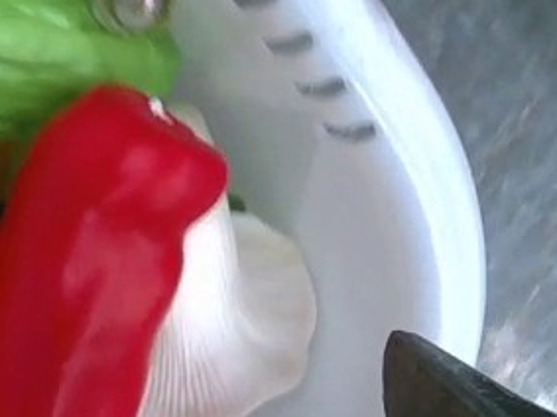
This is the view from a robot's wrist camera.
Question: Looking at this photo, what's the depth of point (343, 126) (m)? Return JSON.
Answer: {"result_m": 0.183}

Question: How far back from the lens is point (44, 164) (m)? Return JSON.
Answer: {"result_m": 0.176}

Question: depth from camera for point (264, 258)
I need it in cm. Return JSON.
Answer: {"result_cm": 22.8}

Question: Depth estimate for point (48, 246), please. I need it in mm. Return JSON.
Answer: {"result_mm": 177}

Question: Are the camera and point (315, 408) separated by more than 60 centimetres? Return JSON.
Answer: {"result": false}

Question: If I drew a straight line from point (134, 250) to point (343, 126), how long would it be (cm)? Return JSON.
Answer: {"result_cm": 5.1}

